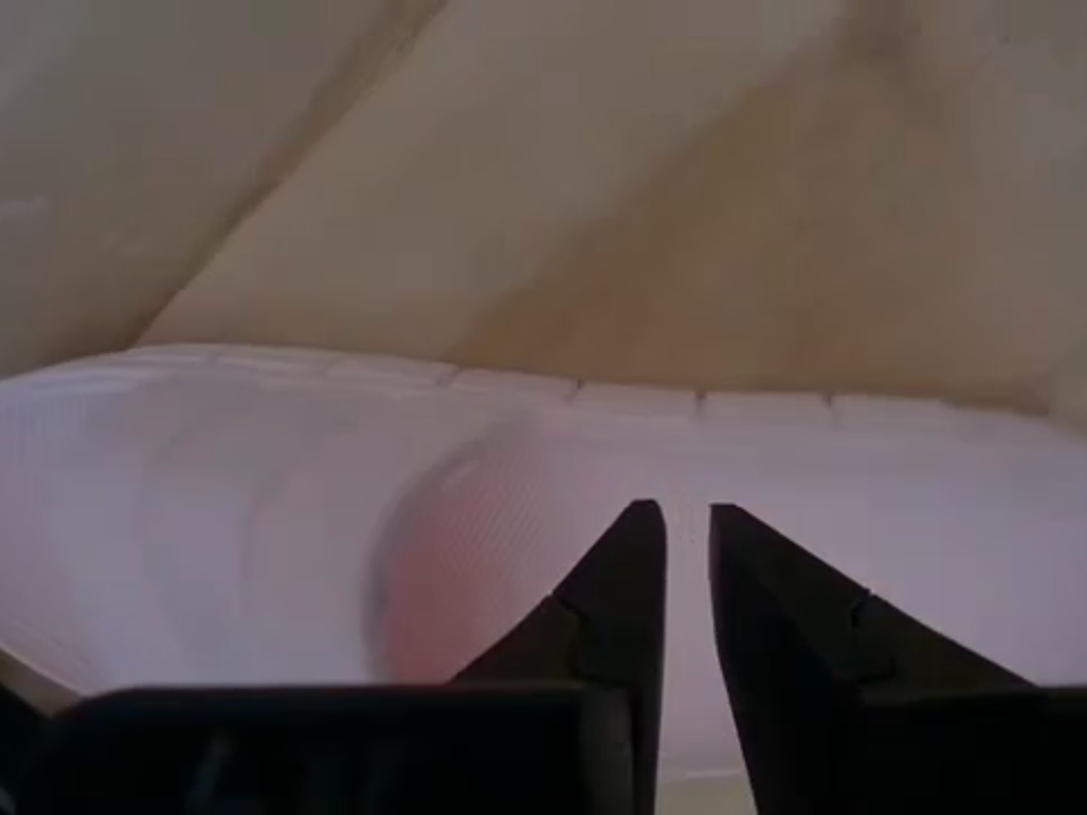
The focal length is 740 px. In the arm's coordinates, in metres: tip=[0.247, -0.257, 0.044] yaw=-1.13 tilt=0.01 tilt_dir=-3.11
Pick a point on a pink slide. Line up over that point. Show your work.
Pink slide: at (229, 544)
Going straight down, the gripper lands at: (670, 437)
Offset right in the picture ~ -0.098 m
Offset up in the picture ~ -0.028 m
Picture right, in the arm's axes = (cos(yaw), sin(yaw)) = (cos(-1.13), sin(-1.13)) = (0.427, -0.904)
Picture up, in the arm's axes = (-sin(yaw), cos(yaw)) = (0.904, 0.427)
Move = offset right * picture right + offset up * picture up = -0.098 * (0.427, -0.904) + (-0.028) * (0.904, 0.427) = (-0.067, 0.077) m
New position = tip + move = (0.247, -0.257) + (-0.067, 0.077) = (0.180, -0.180) m
Length of the move = sqrt((-0.067)**2 + 0.077**2) = 0.102 m
Lined up before moving (within 0.02 m)? 0.102 >= 0.02, so no
